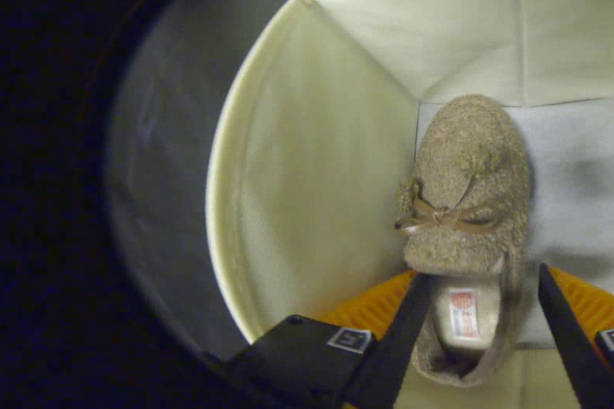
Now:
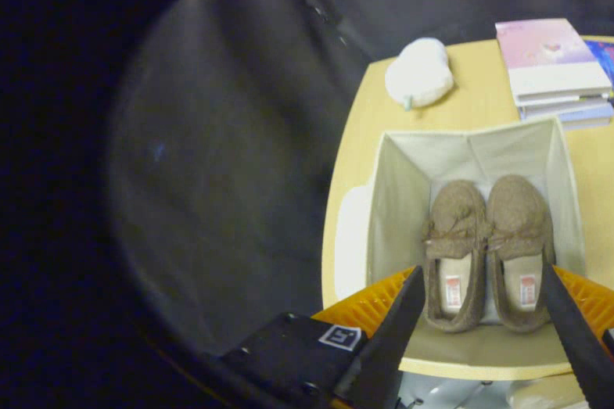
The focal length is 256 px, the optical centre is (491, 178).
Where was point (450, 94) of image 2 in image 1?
out of view
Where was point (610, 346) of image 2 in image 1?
on the gripper
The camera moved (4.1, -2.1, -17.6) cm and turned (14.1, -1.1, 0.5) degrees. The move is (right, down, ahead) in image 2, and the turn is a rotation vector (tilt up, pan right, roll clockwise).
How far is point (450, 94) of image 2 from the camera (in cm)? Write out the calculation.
In image 1: out of view, so can't triangulate
Depth by eye ≈ 52.1 cm
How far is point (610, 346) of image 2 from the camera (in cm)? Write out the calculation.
In image 1: it moves with the camera, so can't triangulate
Depth by eye ≈ 6.3 cm
